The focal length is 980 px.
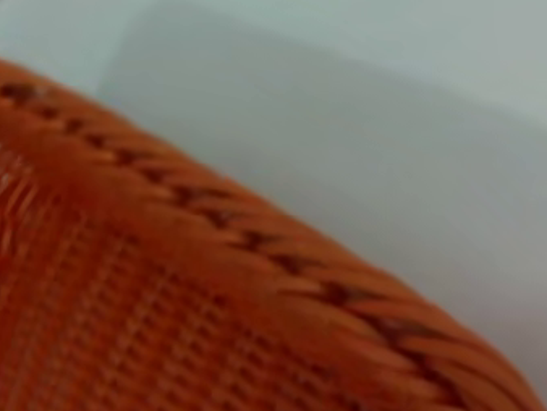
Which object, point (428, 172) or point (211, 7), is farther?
point (211, 7)

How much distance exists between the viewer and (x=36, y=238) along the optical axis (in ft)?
1.32

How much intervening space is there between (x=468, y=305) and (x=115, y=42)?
0.714ft

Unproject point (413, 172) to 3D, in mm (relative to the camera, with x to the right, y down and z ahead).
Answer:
(46, -11, 326)

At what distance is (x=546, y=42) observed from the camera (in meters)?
0.30

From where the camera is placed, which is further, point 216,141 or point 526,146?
point 216,141

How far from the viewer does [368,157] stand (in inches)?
13.43

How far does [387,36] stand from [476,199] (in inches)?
2.85

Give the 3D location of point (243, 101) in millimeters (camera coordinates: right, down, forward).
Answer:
(-12, -41, 384)

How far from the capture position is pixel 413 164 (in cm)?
32.7

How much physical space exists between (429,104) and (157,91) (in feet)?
0.44

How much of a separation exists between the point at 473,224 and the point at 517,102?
40mm

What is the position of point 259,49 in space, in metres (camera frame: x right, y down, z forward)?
(-0.005, -0.062, 0.388)

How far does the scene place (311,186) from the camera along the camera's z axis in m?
0.35

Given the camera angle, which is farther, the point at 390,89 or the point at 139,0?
the point at 139,0

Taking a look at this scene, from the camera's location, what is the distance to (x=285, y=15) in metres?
0.38

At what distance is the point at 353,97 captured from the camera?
1.149ft

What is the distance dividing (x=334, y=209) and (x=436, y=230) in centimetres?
4.2

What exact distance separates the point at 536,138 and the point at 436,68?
4.6 cm

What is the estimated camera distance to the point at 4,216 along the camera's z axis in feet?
1.31

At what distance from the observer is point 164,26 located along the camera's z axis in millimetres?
424
